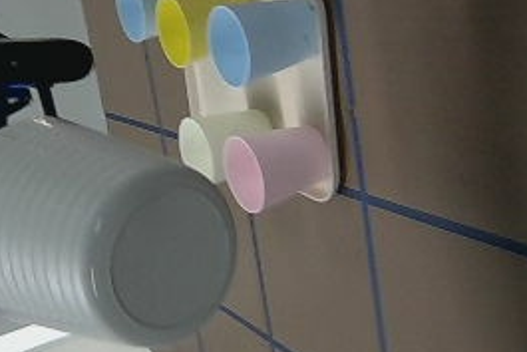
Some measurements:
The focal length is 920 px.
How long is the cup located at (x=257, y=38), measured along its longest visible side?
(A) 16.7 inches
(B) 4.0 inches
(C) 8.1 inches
B
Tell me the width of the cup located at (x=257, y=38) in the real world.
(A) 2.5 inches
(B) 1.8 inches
A
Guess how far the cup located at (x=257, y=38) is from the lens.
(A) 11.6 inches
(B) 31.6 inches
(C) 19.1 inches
B
